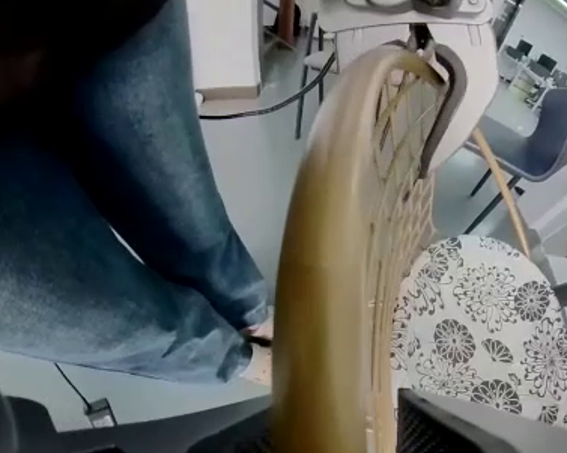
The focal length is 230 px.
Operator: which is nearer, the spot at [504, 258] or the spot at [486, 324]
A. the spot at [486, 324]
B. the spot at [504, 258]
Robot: A
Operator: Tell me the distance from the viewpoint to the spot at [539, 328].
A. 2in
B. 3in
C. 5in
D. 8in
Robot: D
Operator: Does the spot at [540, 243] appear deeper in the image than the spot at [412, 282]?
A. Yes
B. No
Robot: A
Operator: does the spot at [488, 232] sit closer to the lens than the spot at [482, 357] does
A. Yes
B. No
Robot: B
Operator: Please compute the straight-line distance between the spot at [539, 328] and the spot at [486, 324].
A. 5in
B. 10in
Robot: A
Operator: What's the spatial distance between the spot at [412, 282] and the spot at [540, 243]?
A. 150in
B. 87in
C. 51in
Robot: C
